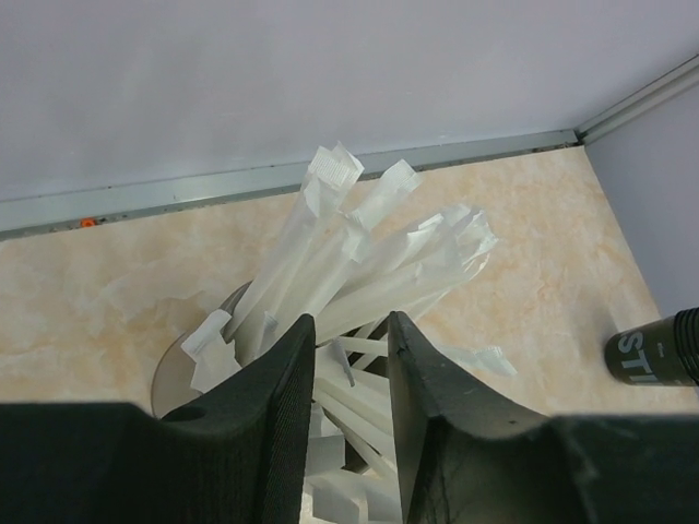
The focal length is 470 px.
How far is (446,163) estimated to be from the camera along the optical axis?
22.24 inches

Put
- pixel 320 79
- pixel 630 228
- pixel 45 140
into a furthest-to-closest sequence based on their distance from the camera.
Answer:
pixel 630 228
pixel 320 79
pixel 45 140

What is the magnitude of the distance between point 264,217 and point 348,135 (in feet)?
0.391

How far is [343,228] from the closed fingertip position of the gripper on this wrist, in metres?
0.041

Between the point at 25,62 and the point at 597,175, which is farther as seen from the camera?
the point at 597,175

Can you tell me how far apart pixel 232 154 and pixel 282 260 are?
9.87 inches

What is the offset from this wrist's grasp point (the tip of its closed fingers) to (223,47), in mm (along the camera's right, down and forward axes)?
(-73, -142, 120)

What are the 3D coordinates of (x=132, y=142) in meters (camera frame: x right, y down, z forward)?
(-0.151, -0.083, 0.328)

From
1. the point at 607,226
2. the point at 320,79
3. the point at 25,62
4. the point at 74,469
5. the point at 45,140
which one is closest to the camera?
the point at 74,469

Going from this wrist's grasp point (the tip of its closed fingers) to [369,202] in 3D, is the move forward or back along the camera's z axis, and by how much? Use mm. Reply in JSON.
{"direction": "forward", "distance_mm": 61}

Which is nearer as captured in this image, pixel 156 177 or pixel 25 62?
pixel 25 62

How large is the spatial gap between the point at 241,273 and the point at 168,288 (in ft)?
0.191

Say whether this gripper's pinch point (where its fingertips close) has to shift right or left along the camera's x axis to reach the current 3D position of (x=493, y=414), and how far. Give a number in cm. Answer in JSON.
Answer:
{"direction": "right", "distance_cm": 2.2}

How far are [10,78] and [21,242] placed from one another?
0.404 feet

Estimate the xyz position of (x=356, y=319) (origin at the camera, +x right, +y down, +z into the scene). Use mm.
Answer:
(3, 26, 214)

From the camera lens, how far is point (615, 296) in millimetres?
642

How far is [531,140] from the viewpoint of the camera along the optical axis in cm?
67.3

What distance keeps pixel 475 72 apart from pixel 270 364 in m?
0.399

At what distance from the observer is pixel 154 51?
252 mm

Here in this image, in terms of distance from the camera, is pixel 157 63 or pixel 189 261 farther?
pixel 189 261

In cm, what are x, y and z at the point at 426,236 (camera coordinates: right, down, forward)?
(3.1, -1.0, 19.3)

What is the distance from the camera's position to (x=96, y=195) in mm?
359

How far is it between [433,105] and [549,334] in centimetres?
29.6

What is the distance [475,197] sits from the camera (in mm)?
556

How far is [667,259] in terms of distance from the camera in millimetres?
719

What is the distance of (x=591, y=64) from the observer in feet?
1.686

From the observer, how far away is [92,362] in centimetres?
31.1
